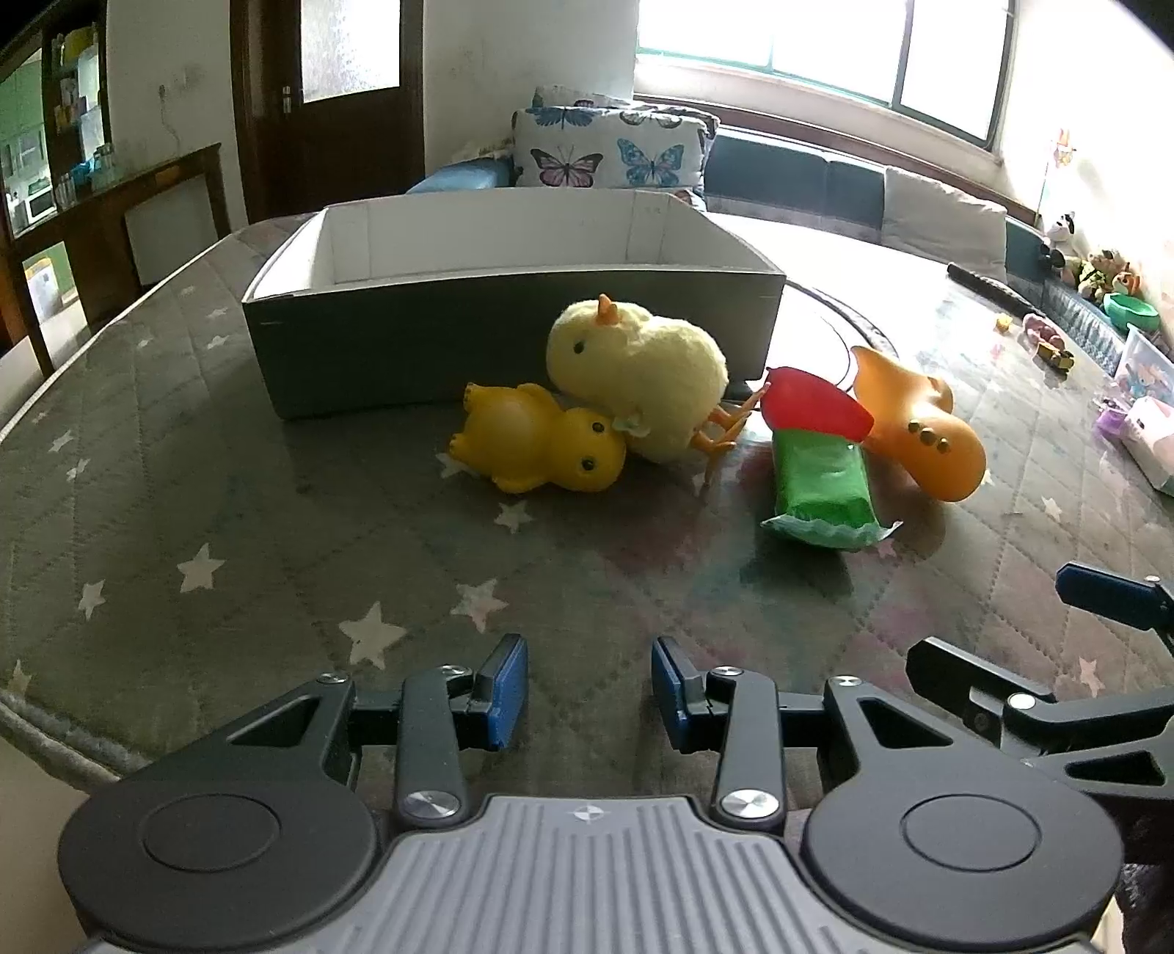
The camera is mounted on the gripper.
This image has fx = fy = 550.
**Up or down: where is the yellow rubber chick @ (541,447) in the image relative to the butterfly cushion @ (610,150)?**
Down.

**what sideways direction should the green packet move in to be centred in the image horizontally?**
Left.

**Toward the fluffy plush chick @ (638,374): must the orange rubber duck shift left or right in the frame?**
Left.

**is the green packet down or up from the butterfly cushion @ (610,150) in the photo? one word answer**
Down.

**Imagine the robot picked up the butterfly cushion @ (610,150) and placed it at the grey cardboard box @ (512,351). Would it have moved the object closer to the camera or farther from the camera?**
Closer.

